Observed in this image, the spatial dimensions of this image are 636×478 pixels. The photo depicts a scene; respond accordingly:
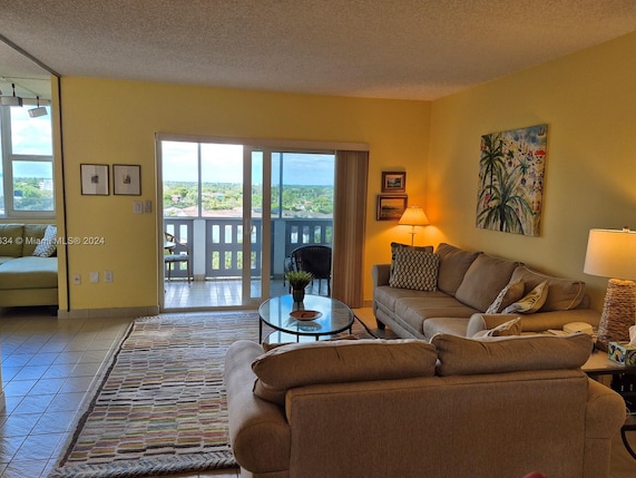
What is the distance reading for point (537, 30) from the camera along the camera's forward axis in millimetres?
2897

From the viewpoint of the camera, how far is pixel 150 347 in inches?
159

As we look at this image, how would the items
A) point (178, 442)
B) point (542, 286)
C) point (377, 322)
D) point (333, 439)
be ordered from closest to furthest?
point (333, 439) < point (178, 442) < point (542, 286) < point (377, 322)

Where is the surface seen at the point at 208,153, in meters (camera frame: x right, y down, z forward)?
(-1.41, -1.11, 5.95)

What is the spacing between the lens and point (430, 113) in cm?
548

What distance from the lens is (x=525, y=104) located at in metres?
3.89

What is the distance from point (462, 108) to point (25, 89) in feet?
17.1

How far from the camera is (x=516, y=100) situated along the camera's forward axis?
399 centimetres

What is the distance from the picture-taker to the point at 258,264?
5.39 meters

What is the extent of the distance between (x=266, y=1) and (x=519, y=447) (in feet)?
8.13

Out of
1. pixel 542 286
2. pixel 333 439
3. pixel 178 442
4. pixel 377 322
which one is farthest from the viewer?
pixel 377 322

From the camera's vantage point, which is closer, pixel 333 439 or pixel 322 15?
pixel 333 439

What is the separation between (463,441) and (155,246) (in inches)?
160

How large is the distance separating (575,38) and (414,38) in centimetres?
105

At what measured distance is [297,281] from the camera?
3754 millimetres

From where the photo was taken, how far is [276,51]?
3.50 m

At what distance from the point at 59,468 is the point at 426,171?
15.2 ft

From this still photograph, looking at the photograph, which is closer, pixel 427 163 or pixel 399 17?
pixel 399 17

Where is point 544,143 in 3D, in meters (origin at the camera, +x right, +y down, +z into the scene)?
(1.80, -0.76, 3.65)

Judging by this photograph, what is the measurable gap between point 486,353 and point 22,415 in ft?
9.13

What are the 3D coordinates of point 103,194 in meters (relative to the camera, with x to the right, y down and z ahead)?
(-2.24, -0.46, 4.79)

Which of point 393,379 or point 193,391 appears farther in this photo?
point 193,391

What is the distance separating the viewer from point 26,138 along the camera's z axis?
19.8 feet
